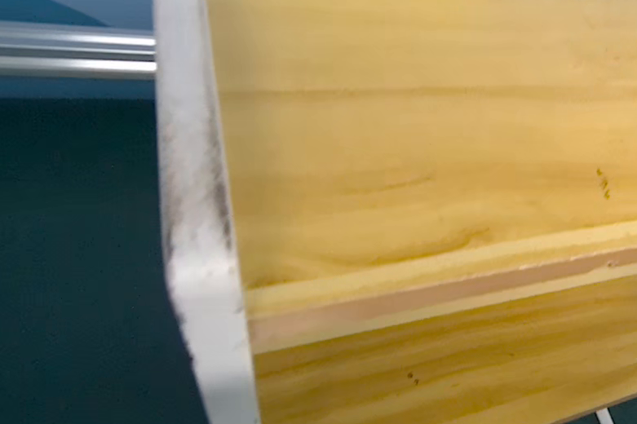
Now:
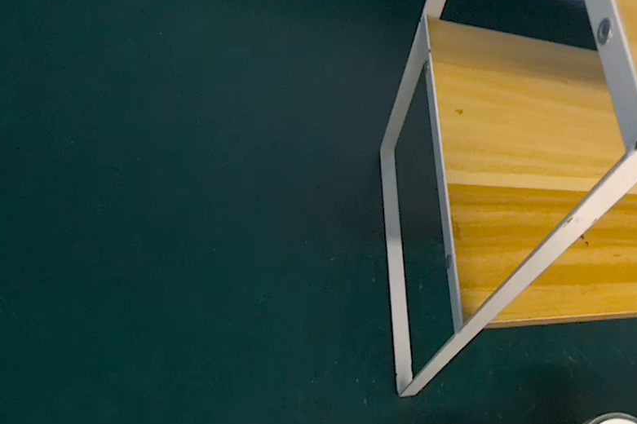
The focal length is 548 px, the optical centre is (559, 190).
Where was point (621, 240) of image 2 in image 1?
[461, 366]
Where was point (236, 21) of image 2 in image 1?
[55, 220]
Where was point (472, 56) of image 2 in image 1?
hidden
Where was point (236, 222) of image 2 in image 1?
out of view
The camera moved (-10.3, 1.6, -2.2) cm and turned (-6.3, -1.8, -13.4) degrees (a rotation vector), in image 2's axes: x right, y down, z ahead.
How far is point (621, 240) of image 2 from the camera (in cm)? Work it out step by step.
Match in image 1: (461, 366)
Lens distortion: small, but non-square pixels can throw off triangulation
Depth ≈ 35.2 cm
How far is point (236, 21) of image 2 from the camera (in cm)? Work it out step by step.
Match in image 1: (55, 220)
Lens distortion: small, but non-square pixels can throw off triangulation
Depth ≈ 46.5 cm
